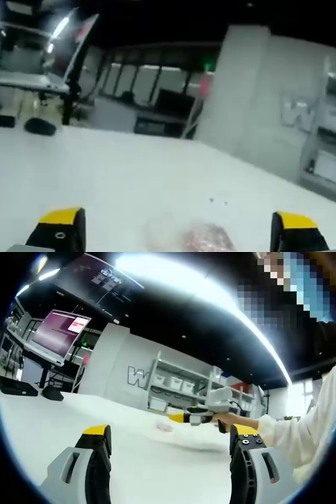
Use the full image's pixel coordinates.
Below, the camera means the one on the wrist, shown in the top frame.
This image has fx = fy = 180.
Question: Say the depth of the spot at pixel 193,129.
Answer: Approx. 3045mm.

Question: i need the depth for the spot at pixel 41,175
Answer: Approx. 242mm.

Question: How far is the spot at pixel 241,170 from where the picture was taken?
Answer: Approx. 703mm.

